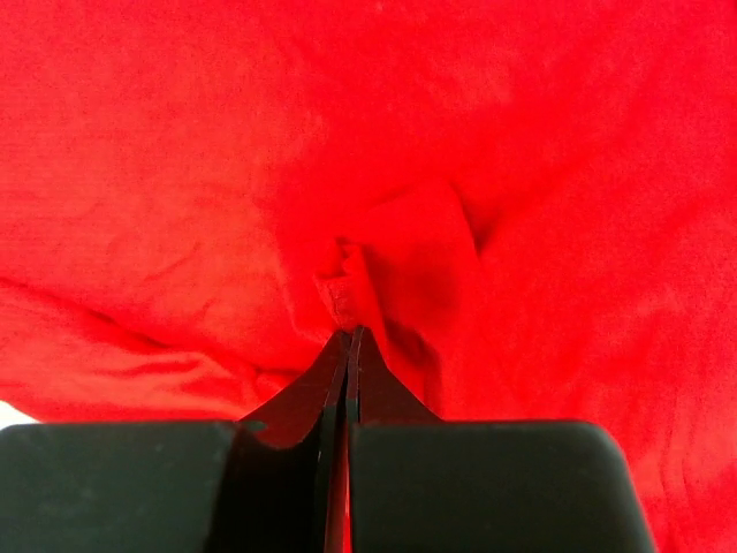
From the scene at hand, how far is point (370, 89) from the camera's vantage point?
0.524ft

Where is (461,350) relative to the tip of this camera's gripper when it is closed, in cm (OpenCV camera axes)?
(3.9, 0.8, 2.2)

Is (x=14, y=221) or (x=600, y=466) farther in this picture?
(x=14, y=221)

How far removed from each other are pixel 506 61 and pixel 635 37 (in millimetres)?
35

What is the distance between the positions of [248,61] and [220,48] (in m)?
0.01

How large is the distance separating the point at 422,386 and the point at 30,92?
230 millimetres

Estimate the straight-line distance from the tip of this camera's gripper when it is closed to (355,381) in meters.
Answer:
0.05

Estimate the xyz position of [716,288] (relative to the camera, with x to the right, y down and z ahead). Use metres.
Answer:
(0.110, 0.003, 0.143)

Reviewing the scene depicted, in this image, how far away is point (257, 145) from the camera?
18.5 cm

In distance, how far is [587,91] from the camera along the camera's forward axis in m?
0.13

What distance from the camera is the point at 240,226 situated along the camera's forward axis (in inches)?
8.05

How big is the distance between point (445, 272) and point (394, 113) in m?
0.06

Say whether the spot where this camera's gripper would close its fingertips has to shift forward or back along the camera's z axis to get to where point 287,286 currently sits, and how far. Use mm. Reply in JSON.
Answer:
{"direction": "forward", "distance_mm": 55}

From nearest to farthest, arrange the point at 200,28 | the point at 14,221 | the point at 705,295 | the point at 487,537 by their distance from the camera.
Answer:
the point at 487,537
the point at 705,295
the point at 200,28
the point at 14,221

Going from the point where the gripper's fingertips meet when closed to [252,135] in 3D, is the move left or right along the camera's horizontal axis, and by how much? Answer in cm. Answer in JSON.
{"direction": "left", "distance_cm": 4.3}

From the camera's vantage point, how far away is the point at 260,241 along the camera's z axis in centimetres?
20.4

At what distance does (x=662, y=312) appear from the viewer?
0.495 ft

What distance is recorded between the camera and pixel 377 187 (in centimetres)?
17.3

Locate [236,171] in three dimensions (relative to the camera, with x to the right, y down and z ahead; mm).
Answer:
(-57, -46, 193)

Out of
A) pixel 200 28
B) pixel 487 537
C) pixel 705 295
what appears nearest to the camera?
pixel 487 537

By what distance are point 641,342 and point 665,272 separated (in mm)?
27

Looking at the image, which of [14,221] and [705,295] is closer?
[705,295]

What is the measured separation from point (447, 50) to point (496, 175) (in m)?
0.04

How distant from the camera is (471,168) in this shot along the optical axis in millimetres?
156

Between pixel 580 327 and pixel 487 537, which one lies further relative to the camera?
pixel 580 327

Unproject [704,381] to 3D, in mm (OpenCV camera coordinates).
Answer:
(116, 35, 156)

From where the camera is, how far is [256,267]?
210mm
